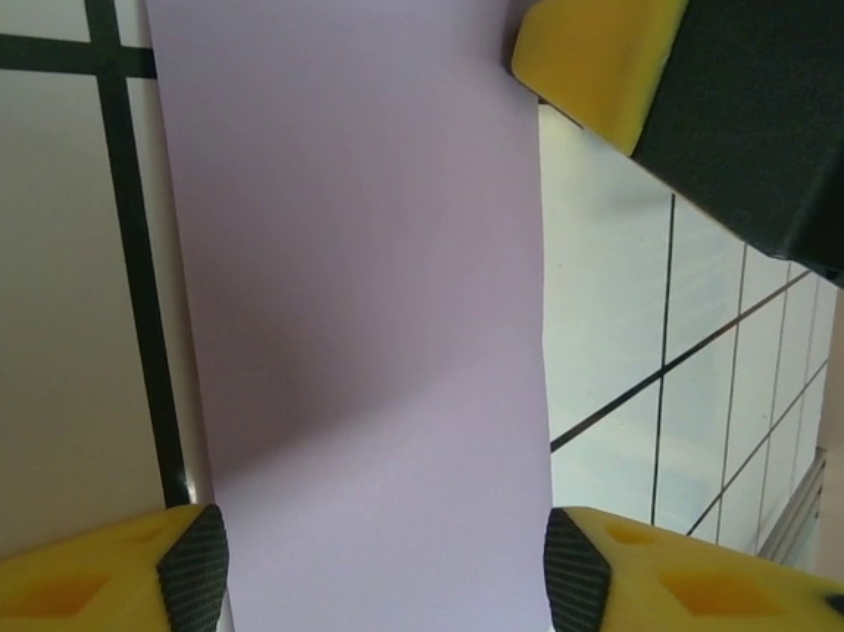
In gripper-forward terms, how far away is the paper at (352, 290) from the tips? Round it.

Looks like 0.03m.

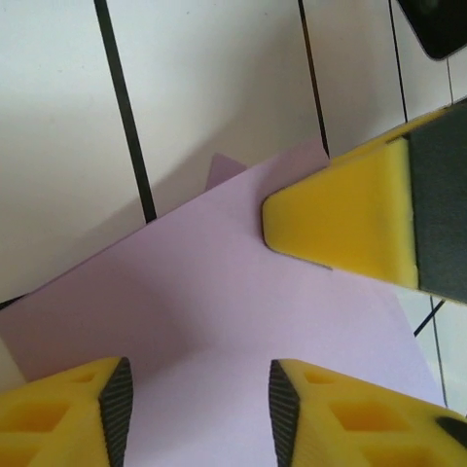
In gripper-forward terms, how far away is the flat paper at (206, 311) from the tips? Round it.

Looks like 0.03m.

